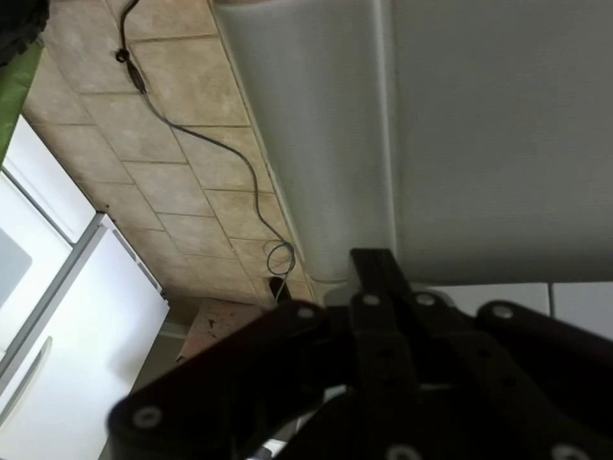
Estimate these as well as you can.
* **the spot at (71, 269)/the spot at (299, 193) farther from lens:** the spot at (71, 269)
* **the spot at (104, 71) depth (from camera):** 1.512 meters
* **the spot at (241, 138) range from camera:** 1.591 meters
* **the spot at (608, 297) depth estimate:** 0.175 meters
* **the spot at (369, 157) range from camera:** 0.178 meters
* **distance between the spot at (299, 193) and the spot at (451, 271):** 0.084 meters
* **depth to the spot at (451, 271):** 0.227 meters
